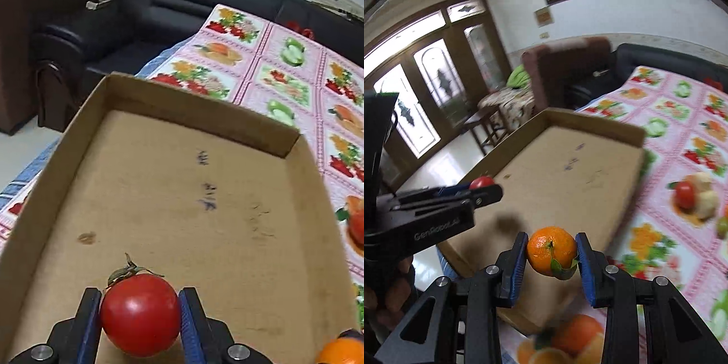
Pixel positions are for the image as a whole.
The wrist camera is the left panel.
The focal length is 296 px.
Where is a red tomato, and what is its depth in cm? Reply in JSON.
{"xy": [141, 322], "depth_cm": 10.2}
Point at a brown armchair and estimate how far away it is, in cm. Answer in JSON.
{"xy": [8, 33], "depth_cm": 96.6}
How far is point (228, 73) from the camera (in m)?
0.383
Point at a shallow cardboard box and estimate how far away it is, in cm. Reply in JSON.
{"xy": [193, 203], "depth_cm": 22.2}
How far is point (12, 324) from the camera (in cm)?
14.7
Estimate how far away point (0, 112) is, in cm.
126.7
